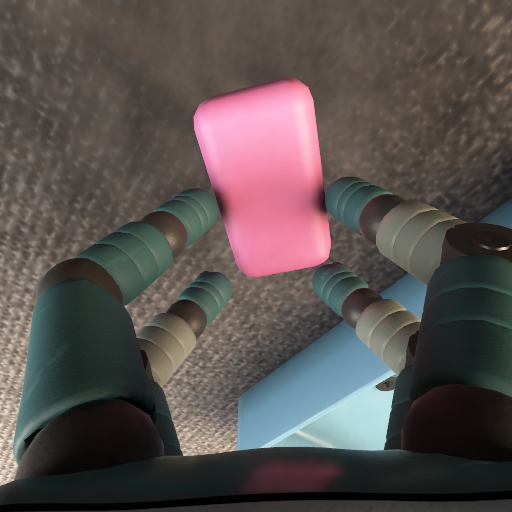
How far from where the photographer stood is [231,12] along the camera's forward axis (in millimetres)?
164

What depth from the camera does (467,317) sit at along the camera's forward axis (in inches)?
2.12

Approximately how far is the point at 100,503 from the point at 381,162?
218mm

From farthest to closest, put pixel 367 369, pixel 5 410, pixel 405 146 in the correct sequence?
pixel 5 410
pixel 367 369
pixel 405 146

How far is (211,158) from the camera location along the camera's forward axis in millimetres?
106

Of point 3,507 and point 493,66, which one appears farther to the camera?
point 493,66

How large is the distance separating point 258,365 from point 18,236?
0.23m

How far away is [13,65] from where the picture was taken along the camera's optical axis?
6.98 inches

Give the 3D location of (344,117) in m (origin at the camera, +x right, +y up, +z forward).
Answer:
(0.053, 0.083, 0.193)

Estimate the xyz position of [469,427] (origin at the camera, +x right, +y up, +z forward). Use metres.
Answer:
(0.026, -0.021, 0.039)

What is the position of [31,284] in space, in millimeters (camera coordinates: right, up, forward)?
(-183, -23, 263)

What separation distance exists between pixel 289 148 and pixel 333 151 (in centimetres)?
11.2

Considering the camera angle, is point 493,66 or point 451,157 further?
point 451,157

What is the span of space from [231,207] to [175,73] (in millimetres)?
113

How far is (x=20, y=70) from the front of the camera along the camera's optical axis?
0.586 feet

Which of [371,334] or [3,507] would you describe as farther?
[371,334]

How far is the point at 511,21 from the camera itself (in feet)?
0.55

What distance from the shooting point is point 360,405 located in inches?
13.63

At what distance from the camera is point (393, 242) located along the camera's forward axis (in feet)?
0.28

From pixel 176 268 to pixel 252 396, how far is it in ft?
0.52

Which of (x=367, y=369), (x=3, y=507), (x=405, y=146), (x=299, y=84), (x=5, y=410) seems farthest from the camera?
(x=5, y=410)

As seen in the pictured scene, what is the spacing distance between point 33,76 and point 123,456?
0.22 m

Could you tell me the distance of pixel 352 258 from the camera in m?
0.25
